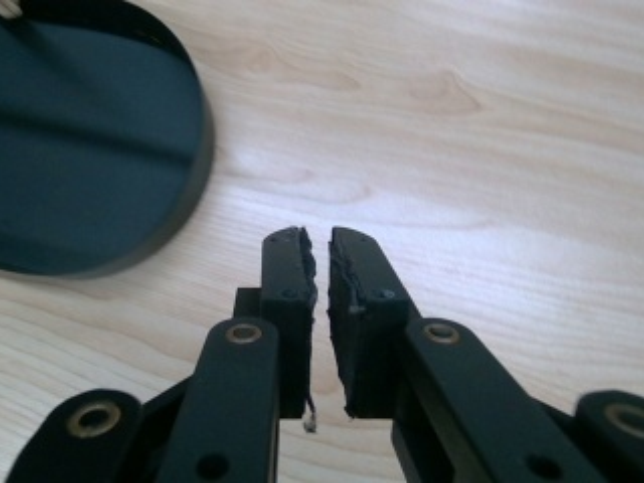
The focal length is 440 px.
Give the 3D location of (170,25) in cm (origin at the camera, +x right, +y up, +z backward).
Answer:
(-9.1, 13.0, -25.4)

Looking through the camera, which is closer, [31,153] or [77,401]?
[77,401]

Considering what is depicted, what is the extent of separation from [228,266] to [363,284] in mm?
160

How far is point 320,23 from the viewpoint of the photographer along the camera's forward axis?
0.837 ft

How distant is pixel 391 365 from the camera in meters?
0.081

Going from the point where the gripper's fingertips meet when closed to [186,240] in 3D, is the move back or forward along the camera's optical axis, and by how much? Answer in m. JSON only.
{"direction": "forward", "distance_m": 0.120}

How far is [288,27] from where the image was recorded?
0.254 metres

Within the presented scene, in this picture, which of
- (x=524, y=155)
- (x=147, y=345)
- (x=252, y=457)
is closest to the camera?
(x=252, y=457)

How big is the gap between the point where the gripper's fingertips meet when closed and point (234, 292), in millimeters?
127

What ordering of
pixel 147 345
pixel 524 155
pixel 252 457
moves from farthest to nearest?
1. pixel 524 155
2. pixel 147 345
3. pixel 252 457

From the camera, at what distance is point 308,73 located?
0.820ft

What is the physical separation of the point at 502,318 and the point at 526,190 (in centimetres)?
7.0

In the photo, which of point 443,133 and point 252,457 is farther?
point 443,133

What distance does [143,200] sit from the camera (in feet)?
0.771

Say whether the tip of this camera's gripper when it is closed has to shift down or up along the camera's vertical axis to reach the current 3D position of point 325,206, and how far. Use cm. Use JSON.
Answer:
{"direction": "up", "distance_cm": 2.5}

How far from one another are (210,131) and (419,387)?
19.8 cm

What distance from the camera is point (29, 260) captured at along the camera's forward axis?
228 mm

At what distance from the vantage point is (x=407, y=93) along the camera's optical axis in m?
0.249

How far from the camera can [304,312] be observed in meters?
0.079

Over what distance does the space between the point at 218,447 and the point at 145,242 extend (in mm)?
188

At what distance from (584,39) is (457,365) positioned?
26.3 centimetres

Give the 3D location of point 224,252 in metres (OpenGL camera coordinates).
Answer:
(-0.053, -0.006, -0.233)

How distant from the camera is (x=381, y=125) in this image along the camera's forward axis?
0.807 feet

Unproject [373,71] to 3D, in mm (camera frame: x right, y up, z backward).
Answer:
(28, 96, -251)

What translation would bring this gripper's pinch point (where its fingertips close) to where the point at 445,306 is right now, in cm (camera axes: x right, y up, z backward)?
(6.5, -2.7, -11.8)

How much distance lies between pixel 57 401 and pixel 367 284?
0.215 metres
